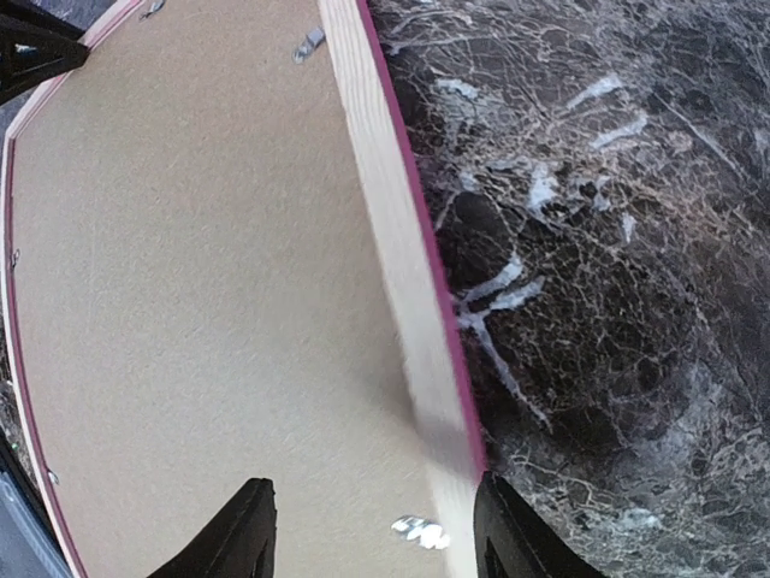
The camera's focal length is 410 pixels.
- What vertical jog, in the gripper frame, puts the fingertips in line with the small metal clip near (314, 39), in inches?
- 4.6 inches up.
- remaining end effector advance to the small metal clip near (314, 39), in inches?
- 4.4 inches.
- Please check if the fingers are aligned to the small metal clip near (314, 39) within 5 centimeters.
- no
